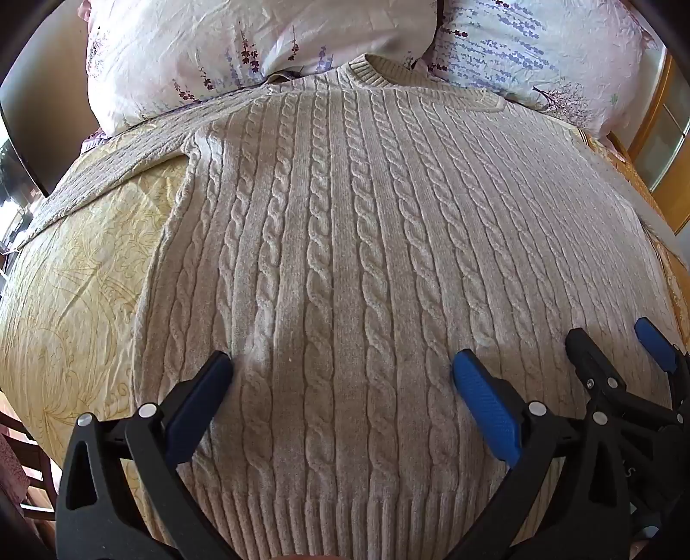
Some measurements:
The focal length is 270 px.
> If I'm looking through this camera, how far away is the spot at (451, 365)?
Around 107 mm
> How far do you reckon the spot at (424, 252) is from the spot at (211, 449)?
Around 142 mm
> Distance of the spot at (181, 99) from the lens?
Around 244 mm
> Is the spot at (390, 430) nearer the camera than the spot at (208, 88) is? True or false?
True
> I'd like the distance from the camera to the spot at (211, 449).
Around 87 mm
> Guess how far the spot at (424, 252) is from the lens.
Around 137 mm
